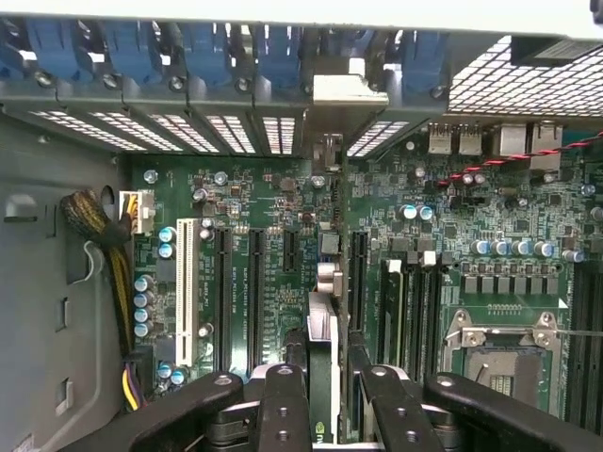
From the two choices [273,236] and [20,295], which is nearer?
[20,295]

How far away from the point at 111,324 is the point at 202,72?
0.547 feet

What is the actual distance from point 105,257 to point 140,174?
0.177 feet

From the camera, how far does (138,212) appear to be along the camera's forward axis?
20.1cm

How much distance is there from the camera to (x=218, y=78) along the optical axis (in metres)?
0.110

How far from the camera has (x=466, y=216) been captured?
0.758ft

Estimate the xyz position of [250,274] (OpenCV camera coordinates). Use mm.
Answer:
(-31, 27, 227)

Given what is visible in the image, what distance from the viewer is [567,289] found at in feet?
0.773

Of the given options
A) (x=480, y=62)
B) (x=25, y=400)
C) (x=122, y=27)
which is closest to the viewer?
(x=122, y=27)

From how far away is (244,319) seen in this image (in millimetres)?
228

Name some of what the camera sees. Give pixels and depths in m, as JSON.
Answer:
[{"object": "processor socket", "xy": [498, 350], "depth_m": 0.233}, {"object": "gpu", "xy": [320, 362], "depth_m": 0.129}]

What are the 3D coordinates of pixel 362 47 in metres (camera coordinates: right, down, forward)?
(0.018, -0.055, 0.110)

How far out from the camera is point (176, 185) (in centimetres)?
22.4

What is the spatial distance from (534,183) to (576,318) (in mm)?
90

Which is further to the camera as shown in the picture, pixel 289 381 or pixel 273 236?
pixel 273 236

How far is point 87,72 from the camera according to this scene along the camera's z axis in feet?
0.354

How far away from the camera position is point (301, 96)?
0.387 ft

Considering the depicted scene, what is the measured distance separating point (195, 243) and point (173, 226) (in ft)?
0.064
